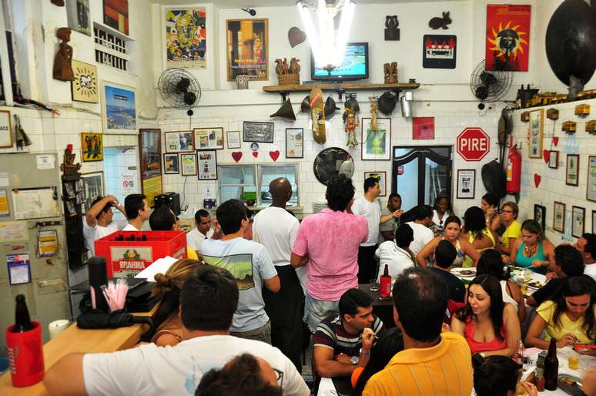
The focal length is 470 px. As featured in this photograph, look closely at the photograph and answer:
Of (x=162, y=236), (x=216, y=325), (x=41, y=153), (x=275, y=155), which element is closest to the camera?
(x=216, y=325)

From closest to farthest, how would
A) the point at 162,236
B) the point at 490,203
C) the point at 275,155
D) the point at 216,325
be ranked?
the point at 216,325 < the point at 162,236 < the point at 490,203 < the point at 275,155

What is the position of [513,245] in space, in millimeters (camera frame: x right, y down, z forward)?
(2677, 589, 5812)

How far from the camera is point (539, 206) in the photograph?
268 inches

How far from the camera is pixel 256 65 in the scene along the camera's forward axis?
827 centimetres

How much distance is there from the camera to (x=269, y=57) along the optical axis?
825cm

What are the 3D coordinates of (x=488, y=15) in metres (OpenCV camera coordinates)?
(3.20, -3.06, 7.85)

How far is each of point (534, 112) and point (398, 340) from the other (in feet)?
18.9

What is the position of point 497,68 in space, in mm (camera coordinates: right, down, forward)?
(3311, -2158, 7773)

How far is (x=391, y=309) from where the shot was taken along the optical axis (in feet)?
14.8

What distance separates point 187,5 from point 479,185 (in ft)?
19.4

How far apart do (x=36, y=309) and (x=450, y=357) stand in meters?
4.41

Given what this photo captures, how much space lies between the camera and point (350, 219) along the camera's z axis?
4020mm

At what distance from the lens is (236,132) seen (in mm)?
8258

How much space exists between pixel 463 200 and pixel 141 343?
23.8ft

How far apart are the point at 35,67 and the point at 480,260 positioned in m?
4.80

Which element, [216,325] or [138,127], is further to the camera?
[138,127]

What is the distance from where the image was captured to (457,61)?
806 cm

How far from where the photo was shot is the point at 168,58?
813 centimetres

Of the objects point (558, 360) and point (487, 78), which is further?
point (487, 78)

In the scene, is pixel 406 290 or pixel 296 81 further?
pixel 296 81

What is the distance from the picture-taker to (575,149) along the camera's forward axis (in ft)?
18.9

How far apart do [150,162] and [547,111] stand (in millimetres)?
6063
